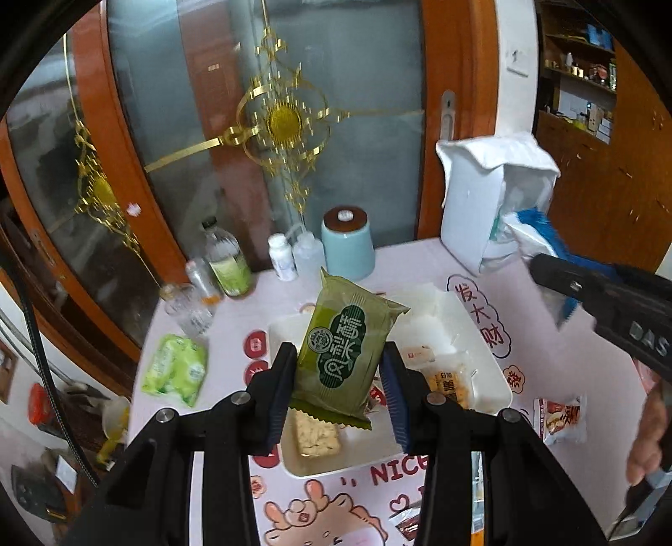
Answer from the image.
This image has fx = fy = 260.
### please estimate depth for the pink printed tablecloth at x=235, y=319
Roughly 0.517 m.

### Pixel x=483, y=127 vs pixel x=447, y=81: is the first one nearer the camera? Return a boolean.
False

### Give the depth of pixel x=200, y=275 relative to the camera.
Roughly 0.488 m.

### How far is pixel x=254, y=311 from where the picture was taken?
Roughly 0.528 m.

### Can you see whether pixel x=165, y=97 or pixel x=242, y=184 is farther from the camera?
Pixel x=242, y=184.

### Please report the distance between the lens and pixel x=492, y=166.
Roughly 0.341 m.

